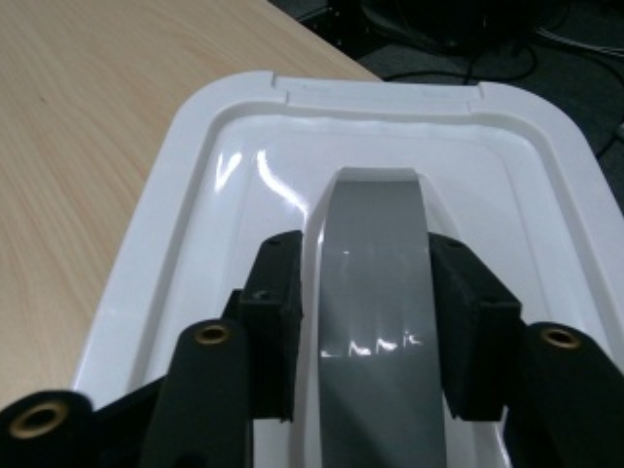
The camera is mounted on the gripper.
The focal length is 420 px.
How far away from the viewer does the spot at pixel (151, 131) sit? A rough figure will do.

That's 14in.

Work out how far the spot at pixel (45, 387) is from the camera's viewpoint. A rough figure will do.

I'd estimate 9in.

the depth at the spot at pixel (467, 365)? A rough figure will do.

Somewhere near 3in.

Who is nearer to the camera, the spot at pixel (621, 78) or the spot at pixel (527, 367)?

Looks like the spot at pixel (527, 367).

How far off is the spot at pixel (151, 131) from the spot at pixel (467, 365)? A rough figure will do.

I'd say 14in.

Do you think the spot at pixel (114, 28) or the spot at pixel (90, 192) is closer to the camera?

The spot at pixel (90, 192) is nearer the lens.

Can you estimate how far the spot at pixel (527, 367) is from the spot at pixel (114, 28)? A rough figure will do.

Close to 20in.

